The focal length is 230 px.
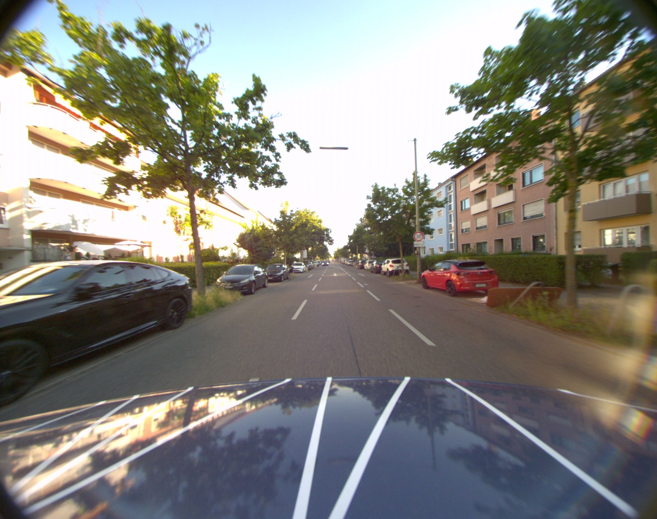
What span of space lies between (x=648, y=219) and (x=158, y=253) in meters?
34.1

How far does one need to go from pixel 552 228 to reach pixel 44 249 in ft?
110

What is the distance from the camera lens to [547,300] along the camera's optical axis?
548cm

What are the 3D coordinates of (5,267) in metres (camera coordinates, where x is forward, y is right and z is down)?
(11.74, -16.49, 0.29)

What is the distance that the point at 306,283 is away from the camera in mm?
16879

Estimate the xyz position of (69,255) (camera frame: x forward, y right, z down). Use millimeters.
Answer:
(14359, -16212, -412)

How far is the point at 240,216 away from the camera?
142 ft

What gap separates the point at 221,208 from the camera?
1424 inches

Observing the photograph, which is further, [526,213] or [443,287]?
[526,213]

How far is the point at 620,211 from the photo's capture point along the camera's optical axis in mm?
12463

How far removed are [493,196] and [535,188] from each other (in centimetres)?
489

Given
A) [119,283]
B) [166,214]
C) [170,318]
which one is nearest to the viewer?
[119,283]

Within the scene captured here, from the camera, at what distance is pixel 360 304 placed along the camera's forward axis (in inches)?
327

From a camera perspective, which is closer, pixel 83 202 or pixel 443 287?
pixel 443 287

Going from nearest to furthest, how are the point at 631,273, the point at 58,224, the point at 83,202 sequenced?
the point at 631,273 → the point at 58,224 → the point at 83,202

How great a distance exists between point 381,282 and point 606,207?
13280mm

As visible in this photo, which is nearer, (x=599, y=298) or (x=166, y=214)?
(x=599, y=298)

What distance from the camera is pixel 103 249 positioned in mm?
16640

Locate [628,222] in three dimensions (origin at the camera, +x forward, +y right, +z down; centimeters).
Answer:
(1279, 1655, -222)

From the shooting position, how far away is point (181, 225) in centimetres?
2389

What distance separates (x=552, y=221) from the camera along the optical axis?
17344 mm

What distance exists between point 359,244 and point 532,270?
32858 mm

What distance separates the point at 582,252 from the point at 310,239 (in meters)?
36.4
